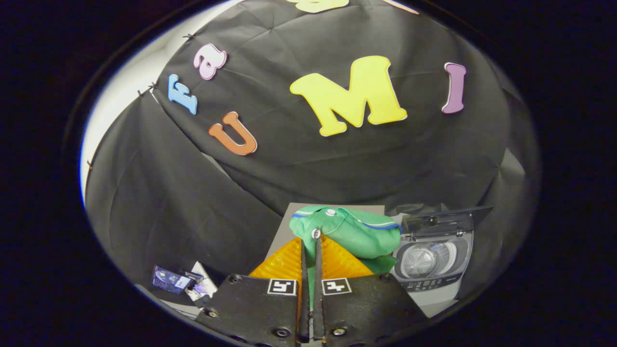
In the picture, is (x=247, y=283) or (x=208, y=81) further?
(x=208, y=81)

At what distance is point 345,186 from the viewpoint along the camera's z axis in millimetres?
958

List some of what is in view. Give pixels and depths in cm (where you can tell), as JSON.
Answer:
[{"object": "booth wall", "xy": [313, 159], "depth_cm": 76.8}, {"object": "small dark packet", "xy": [168, 280]}, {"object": "green garment", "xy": [354, 234], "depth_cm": 13.1}, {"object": "grey table", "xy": [289, 217]}, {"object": "small grey top-loading washing machine", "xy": [434, 258]}]

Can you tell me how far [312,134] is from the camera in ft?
2.040

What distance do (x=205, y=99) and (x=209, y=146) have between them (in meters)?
0.397

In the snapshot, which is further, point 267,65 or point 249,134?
point 249,134

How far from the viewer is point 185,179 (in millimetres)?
750

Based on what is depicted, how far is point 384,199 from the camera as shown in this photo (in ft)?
3.479

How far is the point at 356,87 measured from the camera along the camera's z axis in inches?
15.50

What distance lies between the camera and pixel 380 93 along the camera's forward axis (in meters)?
0.390

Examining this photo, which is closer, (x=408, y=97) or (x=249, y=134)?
(x=408, y=97)

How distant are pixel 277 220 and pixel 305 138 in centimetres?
108.8

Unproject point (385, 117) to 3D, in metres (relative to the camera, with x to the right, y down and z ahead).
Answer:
(0.254, -0.234, 0.466)

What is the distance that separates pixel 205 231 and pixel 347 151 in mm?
1062

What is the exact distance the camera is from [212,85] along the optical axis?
42.7cm

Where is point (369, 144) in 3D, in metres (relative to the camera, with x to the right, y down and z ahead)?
(0.241, -0.151, 0.614)

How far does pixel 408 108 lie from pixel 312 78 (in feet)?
1.138

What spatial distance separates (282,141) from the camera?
0.689 metres
